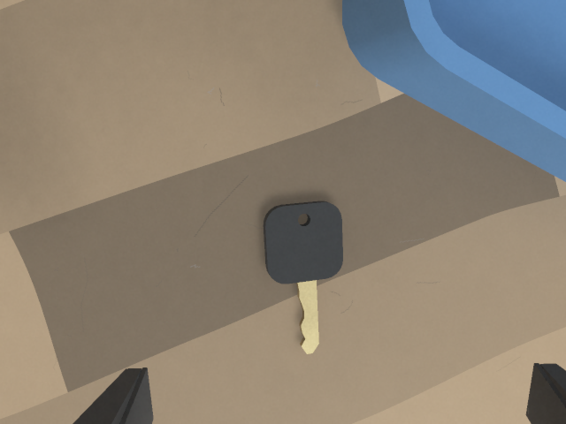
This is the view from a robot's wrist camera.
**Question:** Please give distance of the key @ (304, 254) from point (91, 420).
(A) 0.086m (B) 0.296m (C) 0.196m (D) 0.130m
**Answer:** A

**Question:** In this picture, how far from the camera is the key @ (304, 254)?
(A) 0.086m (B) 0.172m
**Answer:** B

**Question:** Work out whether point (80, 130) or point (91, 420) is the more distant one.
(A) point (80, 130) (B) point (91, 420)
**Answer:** A

